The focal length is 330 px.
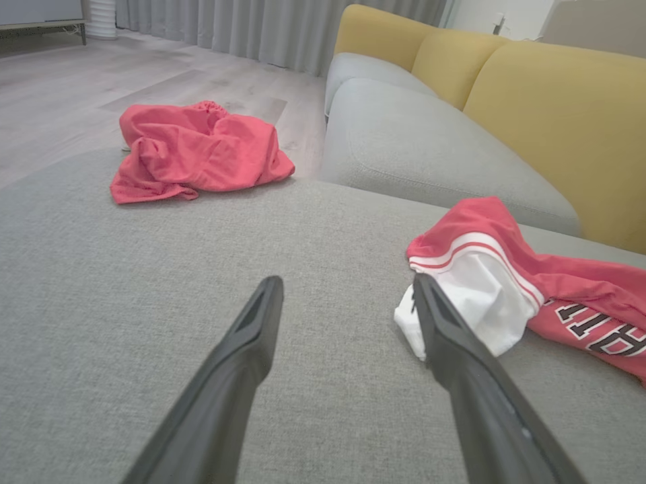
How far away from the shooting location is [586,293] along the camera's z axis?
0.237m

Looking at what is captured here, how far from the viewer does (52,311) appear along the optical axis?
0.660 ft

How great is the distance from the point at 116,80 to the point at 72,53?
63.2cm

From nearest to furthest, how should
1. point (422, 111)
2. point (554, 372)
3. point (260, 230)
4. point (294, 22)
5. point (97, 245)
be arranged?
point (554, 372) < point (97, 245) < point (260, 230) < point (422, 111) < point (294, 22)

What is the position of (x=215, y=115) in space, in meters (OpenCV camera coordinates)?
(-0.130, -0.153, 0.414)

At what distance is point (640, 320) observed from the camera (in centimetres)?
22.5

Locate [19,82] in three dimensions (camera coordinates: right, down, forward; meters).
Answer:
(-1.395, -0.736, 1.556)

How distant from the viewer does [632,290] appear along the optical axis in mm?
268

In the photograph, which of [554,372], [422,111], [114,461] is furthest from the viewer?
[422,111]

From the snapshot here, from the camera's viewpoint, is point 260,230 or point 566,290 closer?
point 566,290

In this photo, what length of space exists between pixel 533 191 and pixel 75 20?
2.963 meters

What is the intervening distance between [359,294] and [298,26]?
3678mm

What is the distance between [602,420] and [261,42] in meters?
3.840

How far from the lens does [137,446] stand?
0.152 m

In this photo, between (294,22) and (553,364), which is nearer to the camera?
(553,364)

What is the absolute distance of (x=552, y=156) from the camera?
0.874m

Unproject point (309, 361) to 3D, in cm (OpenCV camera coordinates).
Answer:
(-0.8, 7.4, 19.9)

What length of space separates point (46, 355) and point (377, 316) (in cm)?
19.8

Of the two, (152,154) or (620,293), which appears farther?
(152,154)

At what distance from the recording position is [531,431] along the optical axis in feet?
0.174

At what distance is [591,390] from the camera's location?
0.700 feet

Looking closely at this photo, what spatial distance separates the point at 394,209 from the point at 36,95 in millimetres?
1805

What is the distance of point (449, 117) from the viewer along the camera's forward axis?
1.121m
